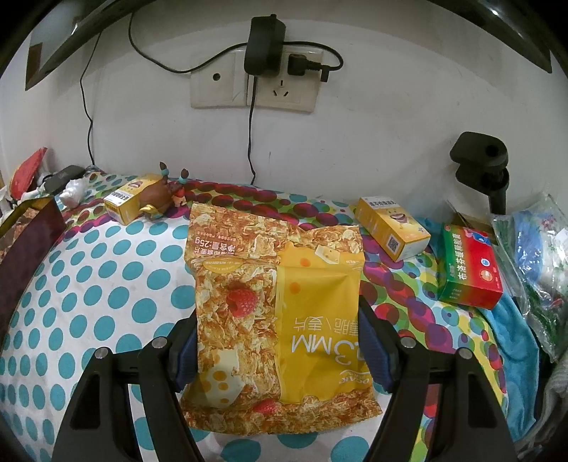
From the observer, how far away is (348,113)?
0.746ft

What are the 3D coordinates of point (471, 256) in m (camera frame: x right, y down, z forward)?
(0.201, 0.017, 0.177)

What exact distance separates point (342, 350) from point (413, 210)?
0.270 meters

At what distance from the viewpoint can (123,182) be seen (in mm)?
309

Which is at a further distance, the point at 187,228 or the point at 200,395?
the point at 187,228

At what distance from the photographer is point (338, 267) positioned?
5.02 inches

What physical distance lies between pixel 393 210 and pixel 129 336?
0.969 ft

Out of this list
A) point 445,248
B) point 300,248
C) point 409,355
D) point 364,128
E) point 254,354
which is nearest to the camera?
point 409,355

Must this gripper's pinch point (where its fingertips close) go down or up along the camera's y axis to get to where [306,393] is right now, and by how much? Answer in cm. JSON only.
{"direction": "down", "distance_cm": 3.8}

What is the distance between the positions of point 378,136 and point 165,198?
0.270m

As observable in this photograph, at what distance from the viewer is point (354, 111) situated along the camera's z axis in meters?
0.224

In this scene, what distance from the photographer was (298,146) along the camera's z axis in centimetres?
26.8

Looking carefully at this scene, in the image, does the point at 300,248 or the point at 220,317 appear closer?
the point at 220,317

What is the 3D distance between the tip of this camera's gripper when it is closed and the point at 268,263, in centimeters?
3.0

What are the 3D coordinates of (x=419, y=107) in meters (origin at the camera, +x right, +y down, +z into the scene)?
(0.163, -0.164, 0.198)

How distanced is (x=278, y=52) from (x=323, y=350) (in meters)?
0.261

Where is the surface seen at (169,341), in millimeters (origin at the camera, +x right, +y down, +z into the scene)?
(-47, 41, 73)

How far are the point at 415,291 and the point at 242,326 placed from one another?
0.173 metres

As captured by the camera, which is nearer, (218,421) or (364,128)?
(218,421)

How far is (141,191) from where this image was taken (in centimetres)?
23.0

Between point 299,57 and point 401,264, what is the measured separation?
0.252 meters

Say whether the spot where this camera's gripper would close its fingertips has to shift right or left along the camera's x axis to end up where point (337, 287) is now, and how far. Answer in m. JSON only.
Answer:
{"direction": "right", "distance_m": 0.023}

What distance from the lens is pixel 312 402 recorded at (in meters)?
0.087

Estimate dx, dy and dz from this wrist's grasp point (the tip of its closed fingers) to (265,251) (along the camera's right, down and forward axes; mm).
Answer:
(-15, -30, 4)

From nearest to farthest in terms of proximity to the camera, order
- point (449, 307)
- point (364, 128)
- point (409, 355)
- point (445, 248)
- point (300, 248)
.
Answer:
point (409, 355), point (300, 248), point (449, 307), point (445, 248), point (364, 128)

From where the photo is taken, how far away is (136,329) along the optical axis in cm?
13.1

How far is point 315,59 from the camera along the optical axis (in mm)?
186
